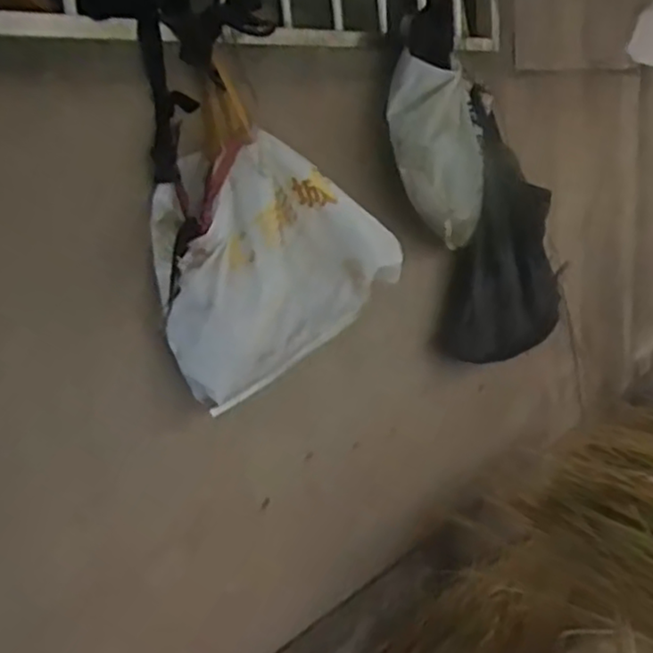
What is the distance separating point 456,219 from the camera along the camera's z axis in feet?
3.62

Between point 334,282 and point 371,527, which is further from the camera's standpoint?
point 371,527

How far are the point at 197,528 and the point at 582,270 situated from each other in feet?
4.34

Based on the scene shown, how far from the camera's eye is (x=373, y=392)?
4.209 feet

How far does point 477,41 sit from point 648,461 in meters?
0.88

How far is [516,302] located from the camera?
4.364 ft

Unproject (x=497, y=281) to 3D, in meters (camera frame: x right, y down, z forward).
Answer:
(0.327, -0.086, 1.334)

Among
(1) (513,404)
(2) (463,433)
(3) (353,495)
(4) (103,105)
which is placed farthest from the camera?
(1) (513,404)

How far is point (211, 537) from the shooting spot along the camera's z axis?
105.0 cm

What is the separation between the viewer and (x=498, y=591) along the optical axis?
5.046 ft

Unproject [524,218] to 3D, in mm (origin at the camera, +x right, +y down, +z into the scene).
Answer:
(364, -200, 1281)

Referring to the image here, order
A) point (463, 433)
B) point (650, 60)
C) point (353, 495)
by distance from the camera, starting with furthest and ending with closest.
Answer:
point (650, 60) > point (463, 433) > point (353, 495)

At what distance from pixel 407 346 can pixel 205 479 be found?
48.6 centimetres

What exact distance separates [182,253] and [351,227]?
29.2 centimetres

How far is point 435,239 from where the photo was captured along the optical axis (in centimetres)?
129.0

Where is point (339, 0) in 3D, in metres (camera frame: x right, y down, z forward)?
(0.020, -0.513, 1.096)

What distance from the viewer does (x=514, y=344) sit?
1.39 metres

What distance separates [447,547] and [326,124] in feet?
3.07

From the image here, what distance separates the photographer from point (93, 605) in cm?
90.1

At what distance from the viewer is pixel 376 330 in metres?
1.25

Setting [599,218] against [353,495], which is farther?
[599,218]

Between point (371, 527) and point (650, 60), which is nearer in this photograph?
point (371, 527)

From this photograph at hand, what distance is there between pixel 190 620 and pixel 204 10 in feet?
2.82
